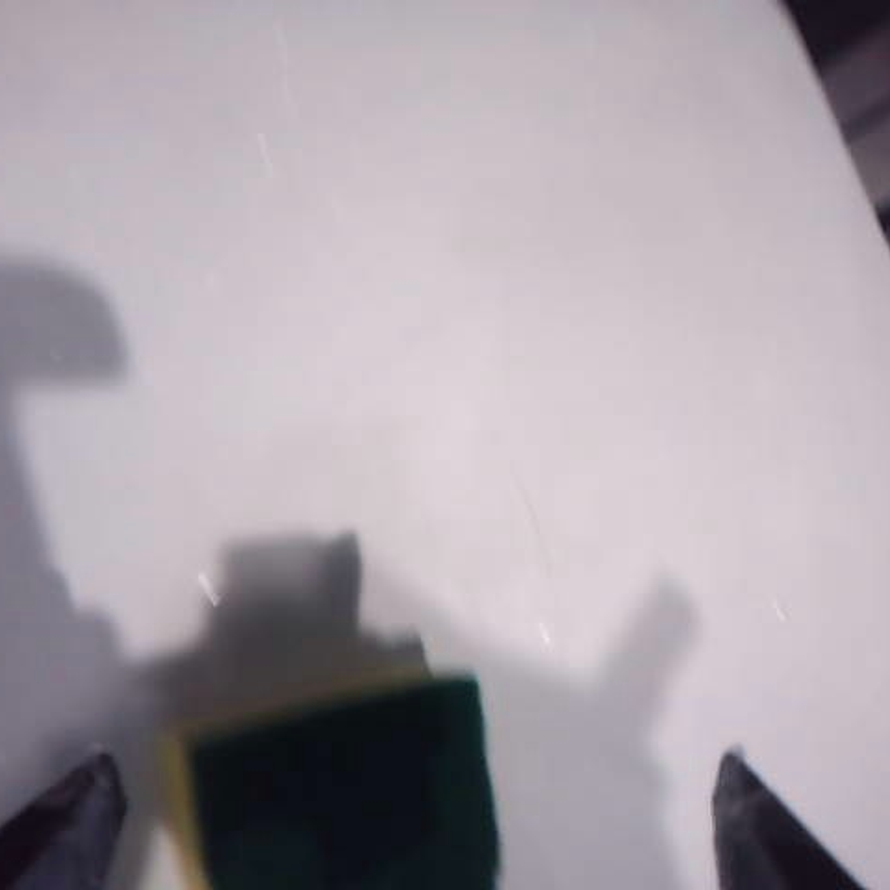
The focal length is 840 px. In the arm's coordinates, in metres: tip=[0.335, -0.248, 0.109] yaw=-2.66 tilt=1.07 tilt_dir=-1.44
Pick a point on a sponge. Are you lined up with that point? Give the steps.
Sponge: pixel (342, 798)
Where the gripper would land if lowered straight down: (197, 812)
Error right in the picture: about 0.029 m
Error up in the picture: about 0.004 m
Picture right, in the arm's axes = (cos(yaw), sin(yaw)) = (cos(-2.66), sin(-2.66)) = (-0.886, -0.463)
Picture up, in the arm's axes = (-sin(yaw), cos(yaw)) = (0.463, -0.886)
Move = error right * picture right + error up * picture up = 0.029 * (-0.886, -0.463) + 0.004 * (0.463, -0.886) = (-0.024, -0.017) m
Goal = tip + move = (0.335, -0.248) + (-0.024, -0.017) = (0.311, -0.265) m
Distance to move = sqrt((-0.024)^2 + (-0.017)^2) = 0.029 m
Lined up (within 0.02 m)? 0.029 >= 0.02, so no
